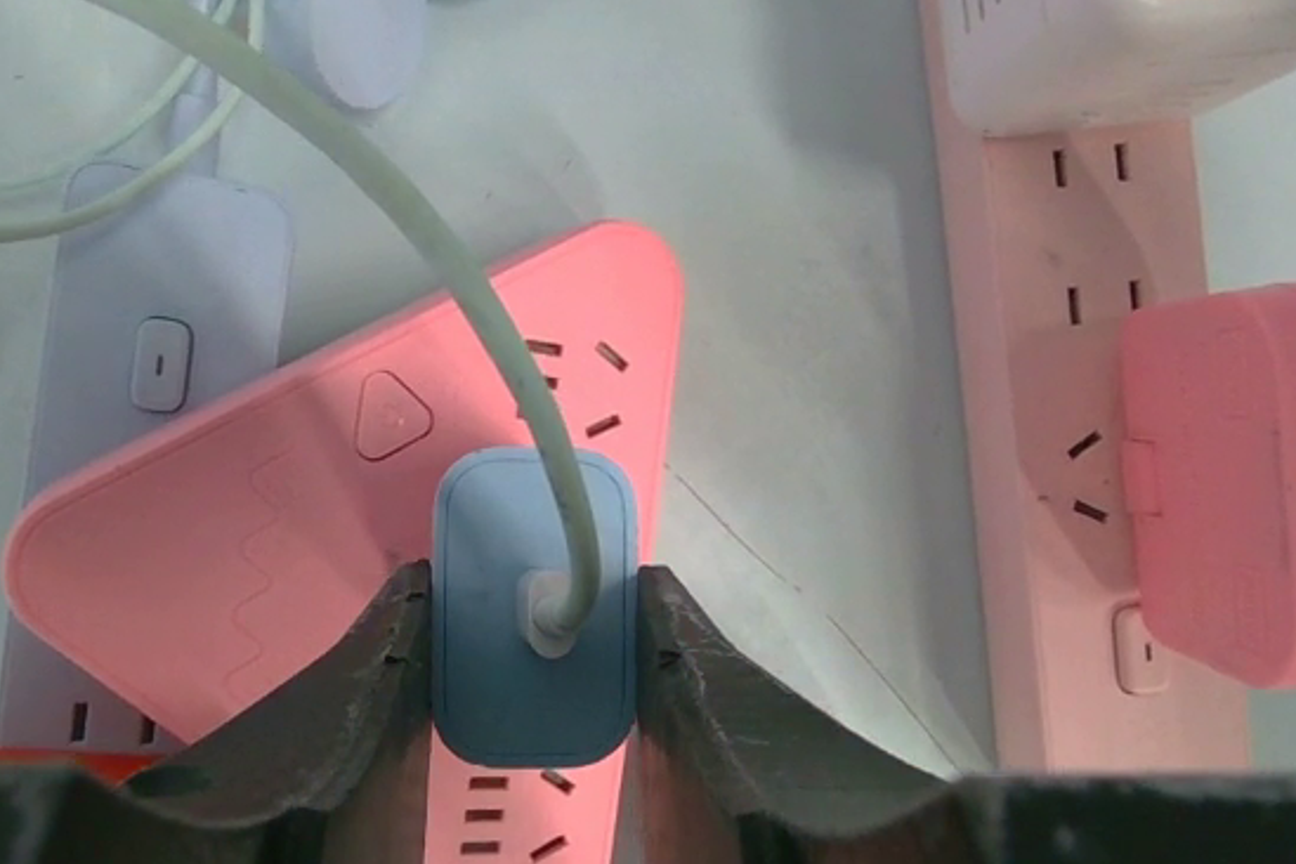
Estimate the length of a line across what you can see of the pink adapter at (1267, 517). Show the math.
Real size: about 6.1 cm
Edge pixels: (1251, 292), (1279, 685)
Apparent size = sqrt((1279 - 1251)^2 + (685 - 292)^2) = 394 px
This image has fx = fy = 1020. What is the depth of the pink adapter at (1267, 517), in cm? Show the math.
Depth = focal length * real size / apparent size = 1020 * 6.1 / 394 = 15.8 cm
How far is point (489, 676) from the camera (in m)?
0.13
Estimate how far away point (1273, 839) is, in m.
0.03
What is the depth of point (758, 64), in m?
0.23
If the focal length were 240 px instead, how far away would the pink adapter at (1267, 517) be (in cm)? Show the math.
Depth = focal length * real size / apparent size = 240 * 6.1 / 394 = 3.7 cm
